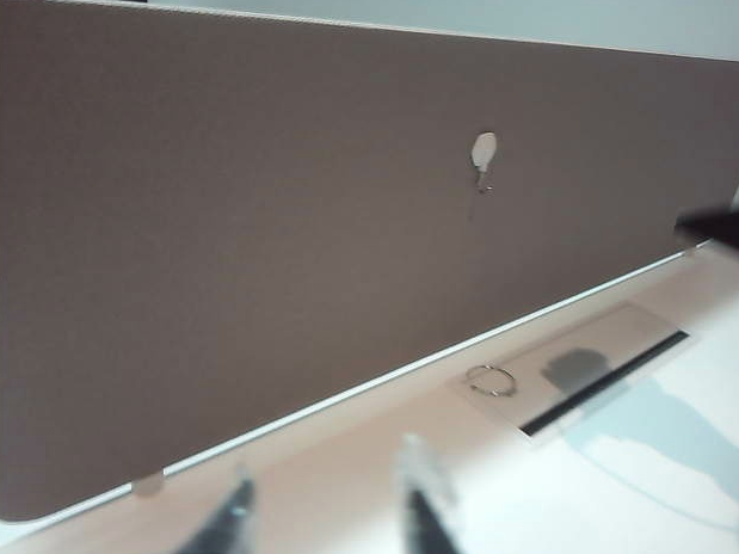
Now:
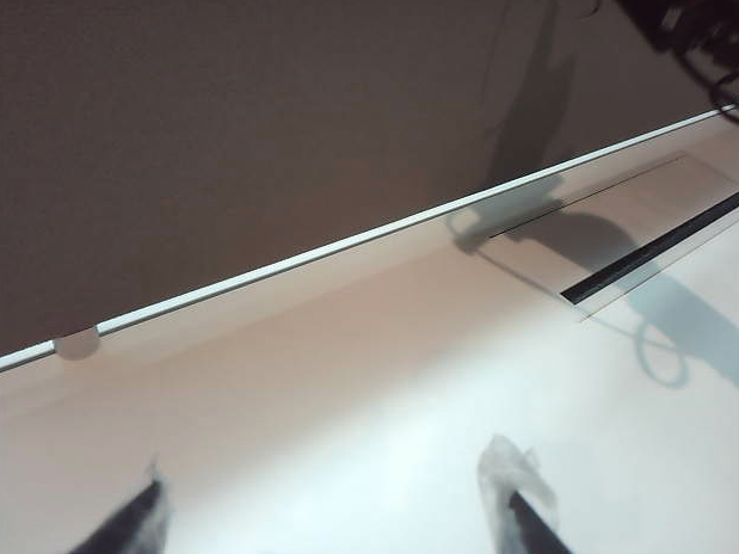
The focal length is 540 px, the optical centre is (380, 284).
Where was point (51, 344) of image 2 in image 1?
[130, 485]
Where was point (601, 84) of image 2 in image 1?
[538, 261]
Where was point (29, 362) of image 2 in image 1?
[112, 501]
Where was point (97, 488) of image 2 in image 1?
out of view
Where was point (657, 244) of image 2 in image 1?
[601, 382]
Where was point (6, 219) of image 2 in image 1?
[123, 396]
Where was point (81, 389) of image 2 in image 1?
[153, 519]
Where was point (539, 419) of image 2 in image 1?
[501, 531]
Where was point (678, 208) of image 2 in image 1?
[621, 350]
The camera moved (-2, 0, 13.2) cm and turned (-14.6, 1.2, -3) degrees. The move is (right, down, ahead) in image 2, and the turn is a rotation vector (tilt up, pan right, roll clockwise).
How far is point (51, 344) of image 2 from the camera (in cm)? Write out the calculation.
In image 1: (130, 485)
Lens distortion: small
With the camera's turn undone = (130, 485) rotated by (14.6, -1.2, 3) degrees = (124, 328)
Parallax in x = 124 - 51 = 73 px
Pixels from centre = 124 - 380 = -256 px
Depth = (focal length * move right - pixels from centre * move ahead) / parallax = (540 * (-2) - (-256) * 13.2) / 73 = (-1080 - (-3379.2)) / 73 = 2299.2 / 73 = 31.5 cm
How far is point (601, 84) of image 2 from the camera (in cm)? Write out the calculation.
In image 1: (538, 261)
Lens distortion: small
With the camera's turn undone = (538, 261) rotated by (14.6, -1.2, 3) degrees = (537, 128)
Parallax in x = 537 - 601 = -64 px
Pixels from centre = 537 - 380 = 157 px
Depth = (focal length * move right - pixels from centre * move ahead) / parallax = (540 * (-2) - 157 * 13.2) / (-64) = (-1080 - 2072.4) / (-64) = -3152.4 / (-64) = 49.3 cm
